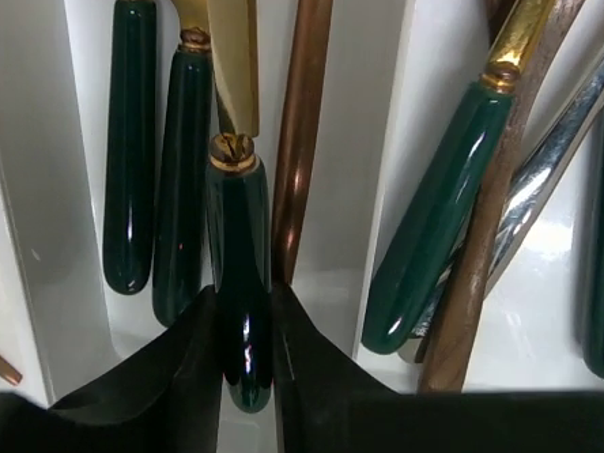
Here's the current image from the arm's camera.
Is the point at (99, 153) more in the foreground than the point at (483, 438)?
No
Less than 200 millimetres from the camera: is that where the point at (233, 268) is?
Yes
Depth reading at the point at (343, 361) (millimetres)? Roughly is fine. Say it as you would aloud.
Ninety-one millimetres
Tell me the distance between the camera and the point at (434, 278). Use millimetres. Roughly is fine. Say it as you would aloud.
One hundred thirty-seven millimetres
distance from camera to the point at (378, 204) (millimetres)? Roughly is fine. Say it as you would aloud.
One hundred forty millimetres
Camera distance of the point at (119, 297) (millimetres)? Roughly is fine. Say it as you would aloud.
One hundred sixty-nine millimetres
